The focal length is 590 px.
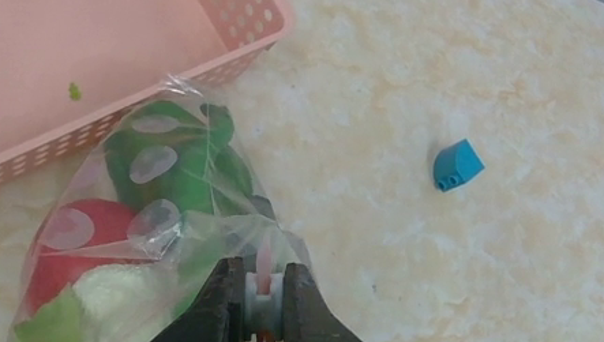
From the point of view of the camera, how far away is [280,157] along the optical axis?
481 mm

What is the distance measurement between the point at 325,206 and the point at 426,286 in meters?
0.113

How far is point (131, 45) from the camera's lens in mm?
449

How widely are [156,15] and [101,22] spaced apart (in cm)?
4.4

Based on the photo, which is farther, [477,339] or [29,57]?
[477,339]

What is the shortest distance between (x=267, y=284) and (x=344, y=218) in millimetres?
365

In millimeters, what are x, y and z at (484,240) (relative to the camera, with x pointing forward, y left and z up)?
(549, -166, -64)

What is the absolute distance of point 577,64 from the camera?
0.684m

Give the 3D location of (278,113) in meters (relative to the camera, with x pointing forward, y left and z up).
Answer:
(0.493, 0.020, 0.047)

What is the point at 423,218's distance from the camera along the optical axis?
0.527 m

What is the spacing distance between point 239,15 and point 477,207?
0.282 m

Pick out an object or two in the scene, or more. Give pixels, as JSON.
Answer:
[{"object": "red tomato", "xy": [85, 239]}, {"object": "zip-top bag", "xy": [139, 229]}]

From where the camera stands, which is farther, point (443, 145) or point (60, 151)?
point (443, 145)

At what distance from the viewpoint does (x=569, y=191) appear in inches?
24.32

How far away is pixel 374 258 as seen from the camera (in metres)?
0.491

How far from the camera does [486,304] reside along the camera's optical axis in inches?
20.82

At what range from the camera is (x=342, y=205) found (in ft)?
1.621
